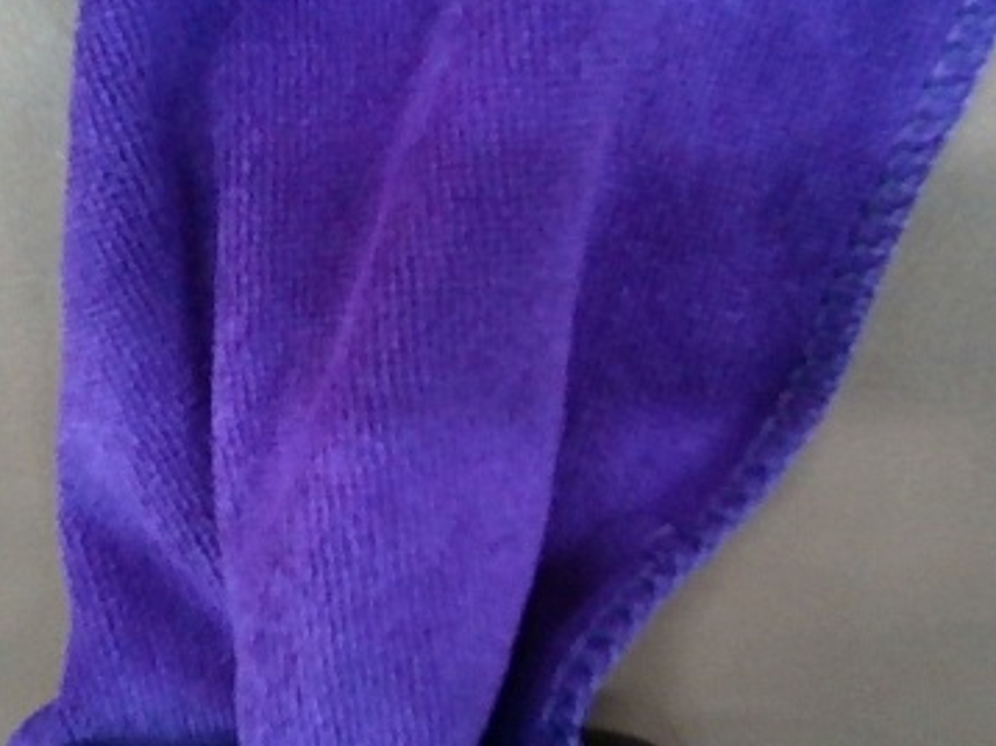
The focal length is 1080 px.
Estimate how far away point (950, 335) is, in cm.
13.3
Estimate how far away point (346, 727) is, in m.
0.113
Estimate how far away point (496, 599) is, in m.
0.117
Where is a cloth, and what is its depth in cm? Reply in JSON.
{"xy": [532, 43], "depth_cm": 11.3}
